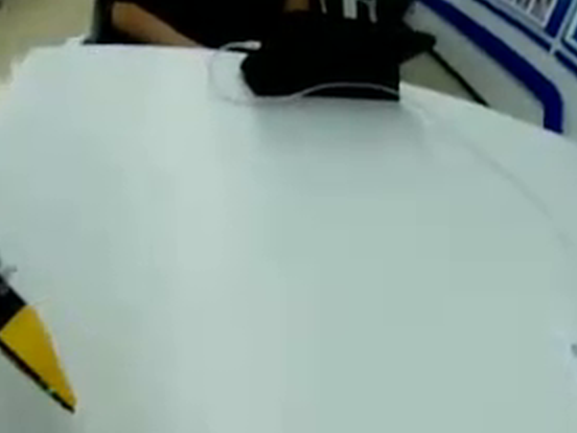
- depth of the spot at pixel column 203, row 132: 43.3 cm
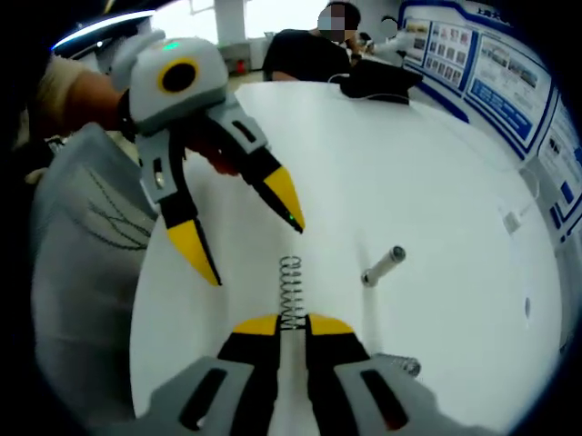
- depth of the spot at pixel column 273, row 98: 38.1 cm
